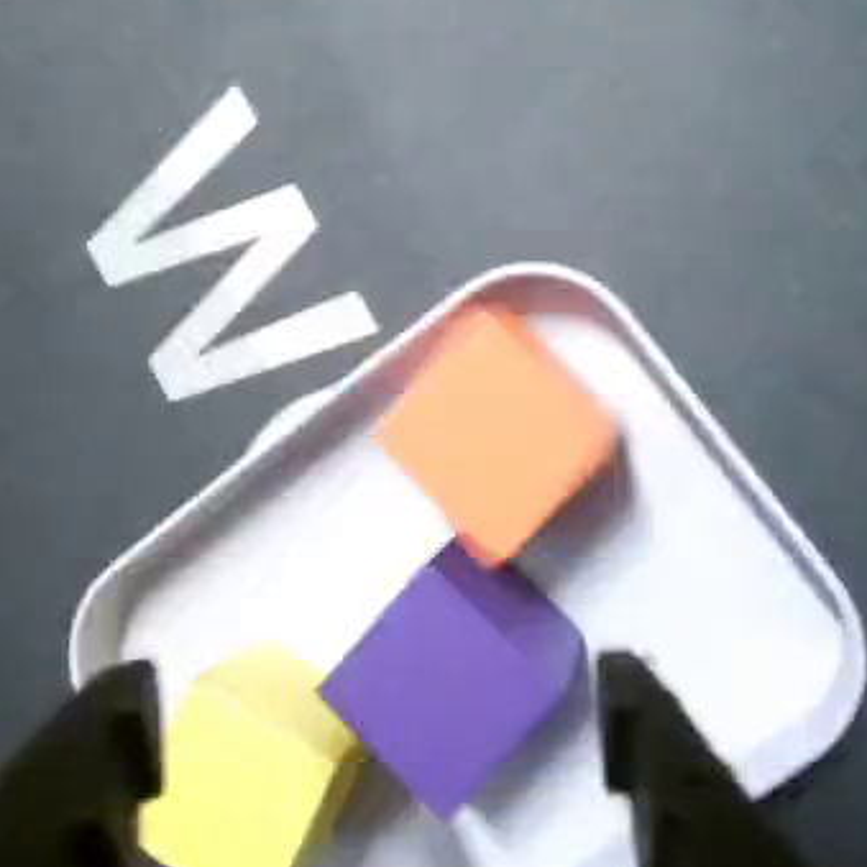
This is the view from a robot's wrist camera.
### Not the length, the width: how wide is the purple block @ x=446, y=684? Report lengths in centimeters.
approx. 3.4 cm

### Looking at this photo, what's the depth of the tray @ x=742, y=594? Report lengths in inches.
approx. 5.5 in

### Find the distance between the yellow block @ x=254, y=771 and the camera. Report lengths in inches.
approx. 4.8 in

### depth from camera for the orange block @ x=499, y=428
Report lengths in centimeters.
approx. 12.2 cm

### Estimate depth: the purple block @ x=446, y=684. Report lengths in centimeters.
approx. 11.8 cm

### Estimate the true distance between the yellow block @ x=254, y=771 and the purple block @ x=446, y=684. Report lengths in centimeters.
approx. 3.0 cm

